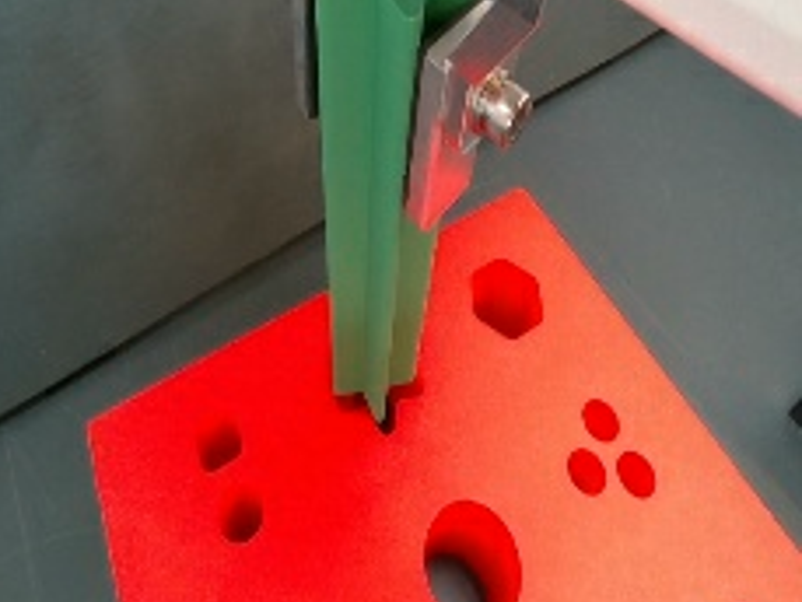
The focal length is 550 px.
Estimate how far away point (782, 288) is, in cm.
33.0
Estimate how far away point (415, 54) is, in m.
0.116
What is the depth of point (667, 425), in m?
0.229
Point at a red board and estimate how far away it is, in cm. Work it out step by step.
Pixel: (257, 519)
Opposite edges: (92, 442), (712, 442)
Size in the image = 712 - 92 = 620 px
Actual size ≈ 25.5 cm
Depth = focal length × actual size / size in the image = 550 × 25.5 / 620 = 22.6 cm
